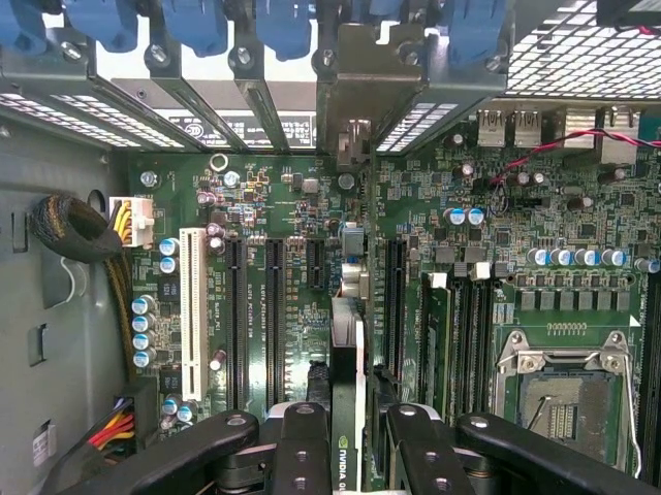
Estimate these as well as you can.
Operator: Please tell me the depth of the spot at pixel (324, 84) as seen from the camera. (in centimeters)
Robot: Depth: 10.4cm.
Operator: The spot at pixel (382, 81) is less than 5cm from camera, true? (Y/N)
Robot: N
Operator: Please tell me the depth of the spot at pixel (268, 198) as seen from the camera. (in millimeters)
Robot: That's 209mm.
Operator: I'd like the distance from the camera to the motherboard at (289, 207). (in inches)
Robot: I'd say 8.2in.
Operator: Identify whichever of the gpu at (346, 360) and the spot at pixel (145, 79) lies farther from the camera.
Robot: The farther one is the gpu at (346, 360).
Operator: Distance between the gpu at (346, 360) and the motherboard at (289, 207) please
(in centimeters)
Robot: 10.2cm
